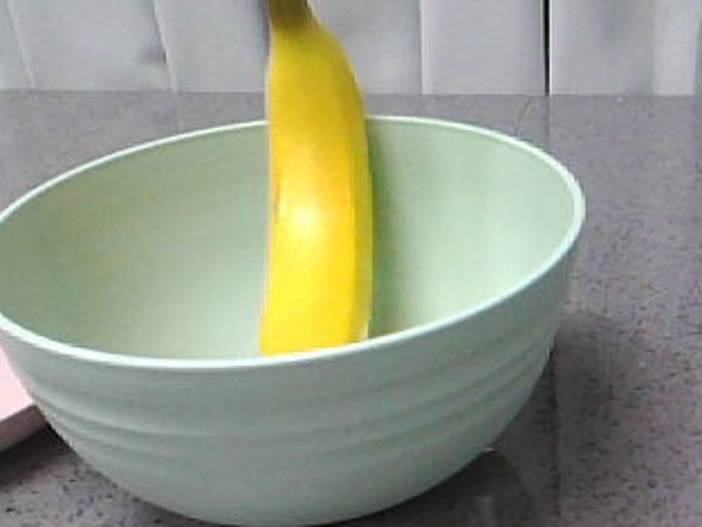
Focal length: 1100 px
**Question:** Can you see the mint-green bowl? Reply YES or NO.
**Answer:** YES

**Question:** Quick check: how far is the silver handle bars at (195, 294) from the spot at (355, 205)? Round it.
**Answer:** Not in the image

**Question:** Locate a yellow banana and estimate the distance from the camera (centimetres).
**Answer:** (317, 173), 41cm

